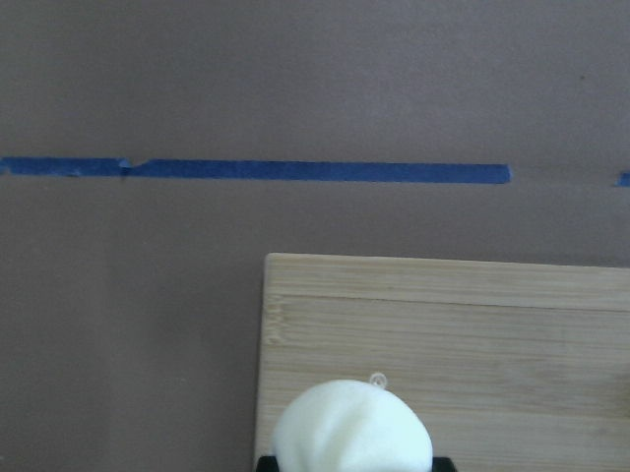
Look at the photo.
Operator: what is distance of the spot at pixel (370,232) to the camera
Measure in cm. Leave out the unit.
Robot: 23.0
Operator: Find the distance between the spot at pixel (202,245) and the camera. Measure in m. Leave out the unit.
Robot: 0.233
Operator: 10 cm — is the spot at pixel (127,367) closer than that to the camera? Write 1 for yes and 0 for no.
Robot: 0
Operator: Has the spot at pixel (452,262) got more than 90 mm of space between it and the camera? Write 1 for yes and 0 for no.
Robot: 1
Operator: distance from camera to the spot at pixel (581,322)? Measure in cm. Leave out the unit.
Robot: 20.6
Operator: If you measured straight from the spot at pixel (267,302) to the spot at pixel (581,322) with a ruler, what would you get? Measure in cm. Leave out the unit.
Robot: 14.3
